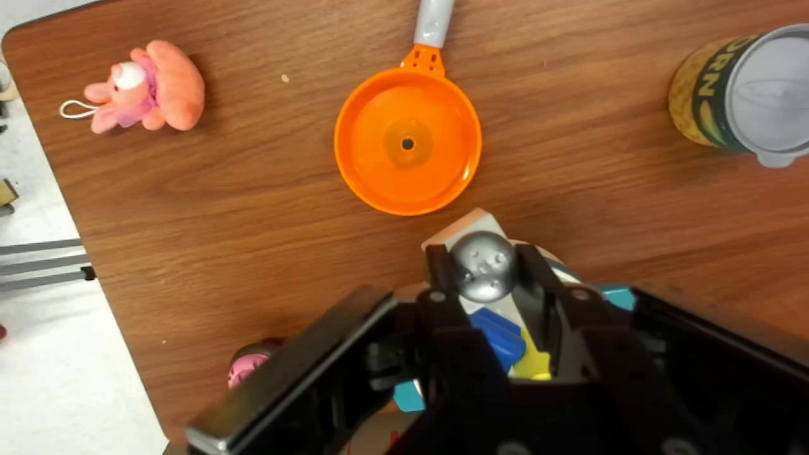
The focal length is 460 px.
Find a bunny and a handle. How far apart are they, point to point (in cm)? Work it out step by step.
Bunny: pixel (150, 93), depth: about 29.1 cm
Handle: pixel (433, 35), depth: about 26.5 cm
Difference across the image: about 17.8 cm
Depth difference = 29.1 - 26.5 = 2.6 cm
Distance = sqrt(difference across the image^2 + depth difference^2) = sqrt(17.8^2 + 2.6^2) = 18.0 cm
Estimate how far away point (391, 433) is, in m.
0.371
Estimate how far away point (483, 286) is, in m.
0.157
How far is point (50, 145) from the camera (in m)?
0.331
